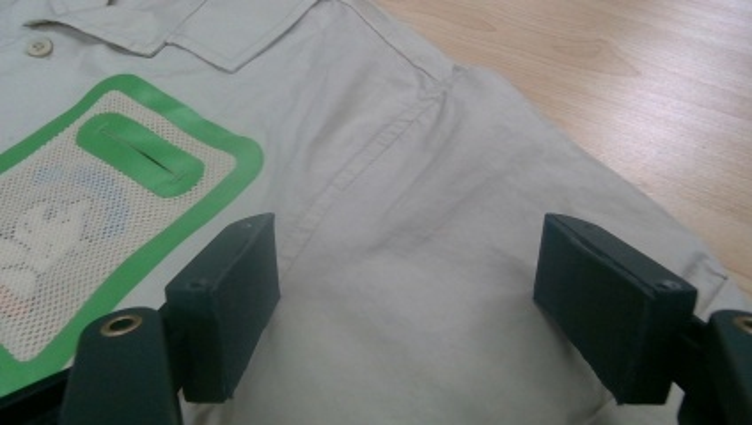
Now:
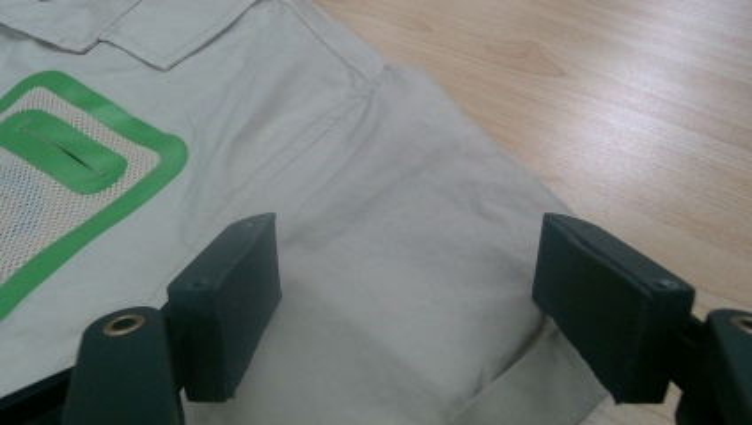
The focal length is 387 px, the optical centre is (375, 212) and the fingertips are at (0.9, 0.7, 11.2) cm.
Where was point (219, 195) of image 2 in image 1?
[301, 199]
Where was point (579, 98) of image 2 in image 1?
[658, 99]
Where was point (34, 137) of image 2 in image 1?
[114, 140]
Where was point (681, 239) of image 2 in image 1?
out of view
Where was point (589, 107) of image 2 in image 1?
[671, 108]
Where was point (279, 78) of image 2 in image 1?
[348, 80]
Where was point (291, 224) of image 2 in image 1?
[378, 229]
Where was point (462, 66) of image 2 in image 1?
[531, 66]
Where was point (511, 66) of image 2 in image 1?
[582, 66]
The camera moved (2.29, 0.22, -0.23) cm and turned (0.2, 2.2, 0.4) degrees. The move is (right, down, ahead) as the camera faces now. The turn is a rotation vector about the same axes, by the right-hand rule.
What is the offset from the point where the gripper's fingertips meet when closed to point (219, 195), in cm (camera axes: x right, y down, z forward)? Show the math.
In image 1: (301, 199)
Lens distortion: small
Corrected for the turn = (301, 199) rotated by (-0.2, -2.2, -0.4) degrees = (285, 201)
Parallax in x = 285 - 219 = 66 px
Pixels from centre = 285 - 375 = -90 px
Depth = (focal length × move right - pixels from centre × move ahead) / parallax = (387 × 2.29 - (-90) × (-0.23)) / 66 = (886.23 - 20.7) / 66 = 865.53 / 66 = 13.1 cm
Right of the camera = (x - centre x) × depth / focal length = (219 - 375) × 13.1 / 387 = -5.3 cm
Down from the camera = (y - centre y) × depth / focal length = (195 - 212) × 13.1 / 387 = -0.6 cm
From the fingertips = (right, down, depth) - fingertips = (-5.3, -0.6, 13.1) - (0.9, 0.7, 11.2) = (-6.2, -1.3, 1.9) cm
Would the fingertips close on that exact spot? no
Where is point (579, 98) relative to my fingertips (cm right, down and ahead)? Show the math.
In image 1: (658, 99)
Lens distortion: small
Corrected for the turn = (658, 99) rotated by (-0.2, -2.2, -0.4) degrees = (635, 102)
Parallax in x = 635 - 579 = 56 px
Pixels from centre = 635 - 375 = 260 px
Depth = (focal length × move right - pixels from centre × move ahead) / parallax = (387 × 2.29 - 260 × (-0.23)) / 56 = (886.23 - (-59.8)) / 56 = 946.03 / 56 = 16.9 cm
Right of the camera = (x - centre x) × depth / focal length = (579 - 375) × 16.9 / 387 = 8.9 cm
Down from the camera = (y - centre y) × depth / focal length = (98 - 212) × 16.9 / 387 = -5.0 cm
From the fingertips = (right, down, depth) - fingertips = (8.9, -5.0, 16.9) - (0.9, 0.7, 11.2) = (8.0, -5.7, 5.7) cm
Would the fingertips close on that exact spot? no
